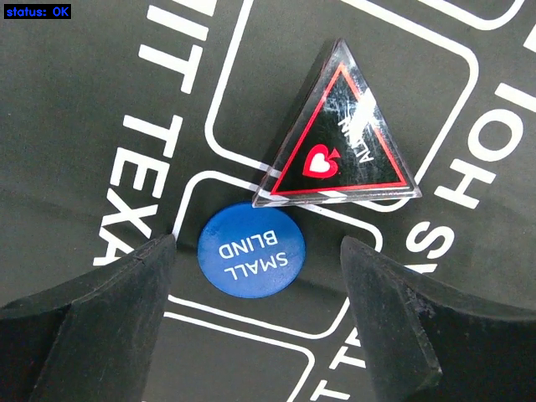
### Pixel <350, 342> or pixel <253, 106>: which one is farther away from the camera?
pixel <350, 342>

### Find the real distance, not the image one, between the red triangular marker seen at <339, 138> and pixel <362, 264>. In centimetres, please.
4.9

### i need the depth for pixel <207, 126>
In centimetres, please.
13.1

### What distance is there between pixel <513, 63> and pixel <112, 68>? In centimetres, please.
15.3

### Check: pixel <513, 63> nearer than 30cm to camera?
yes

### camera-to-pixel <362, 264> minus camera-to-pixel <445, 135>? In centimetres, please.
-2.0

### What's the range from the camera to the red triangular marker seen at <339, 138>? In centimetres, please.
12.9

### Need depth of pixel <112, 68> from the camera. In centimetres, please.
12.2

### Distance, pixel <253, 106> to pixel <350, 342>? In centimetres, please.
13.3

